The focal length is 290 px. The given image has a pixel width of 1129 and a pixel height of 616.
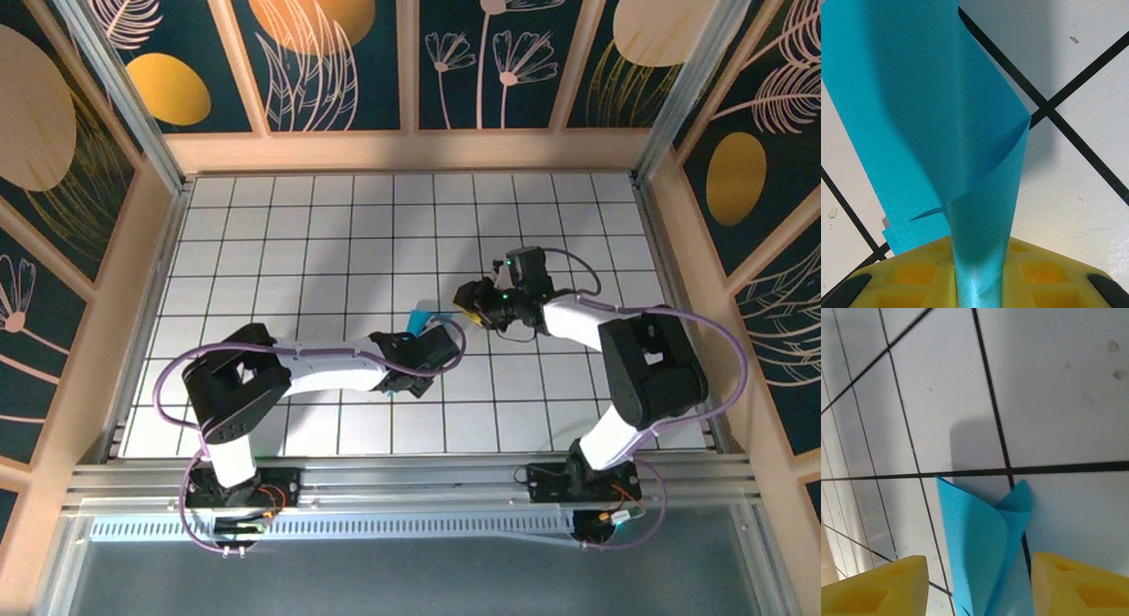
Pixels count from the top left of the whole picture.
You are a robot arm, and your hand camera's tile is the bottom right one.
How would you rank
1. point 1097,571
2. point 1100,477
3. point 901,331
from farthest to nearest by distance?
point 901,331, point 1100,477, point 1097,571

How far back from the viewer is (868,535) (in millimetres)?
385

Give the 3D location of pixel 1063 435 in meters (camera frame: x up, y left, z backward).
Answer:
(0.011, -0.037, -0.123)

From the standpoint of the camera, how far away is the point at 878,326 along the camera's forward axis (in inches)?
8.90

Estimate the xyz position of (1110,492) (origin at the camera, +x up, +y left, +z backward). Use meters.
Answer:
(-0.012, -0.052, -0.113)

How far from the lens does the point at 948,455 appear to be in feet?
0.63

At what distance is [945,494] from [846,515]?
1.075 ft

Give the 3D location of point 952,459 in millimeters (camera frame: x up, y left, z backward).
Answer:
(2, 15, -190)

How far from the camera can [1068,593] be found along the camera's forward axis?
0.07 metres

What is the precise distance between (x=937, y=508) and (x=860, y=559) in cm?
29.7

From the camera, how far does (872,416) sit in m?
0.28

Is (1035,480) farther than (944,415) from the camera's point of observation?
No

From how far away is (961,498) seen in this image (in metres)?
0.18

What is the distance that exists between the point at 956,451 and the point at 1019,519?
2.37 inches

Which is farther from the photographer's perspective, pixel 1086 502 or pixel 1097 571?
pixel 1086 502

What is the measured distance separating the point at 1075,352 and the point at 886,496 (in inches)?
9.51

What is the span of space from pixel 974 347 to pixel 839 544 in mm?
533

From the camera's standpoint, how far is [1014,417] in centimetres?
14.1

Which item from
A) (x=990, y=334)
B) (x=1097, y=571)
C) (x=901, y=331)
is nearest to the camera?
(x=1097, y=571)

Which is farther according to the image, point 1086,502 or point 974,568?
point 974,568

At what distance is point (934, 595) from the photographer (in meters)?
0.26

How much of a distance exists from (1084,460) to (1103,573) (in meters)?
0.05

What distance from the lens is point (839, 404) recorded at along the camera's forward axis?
1.152ft
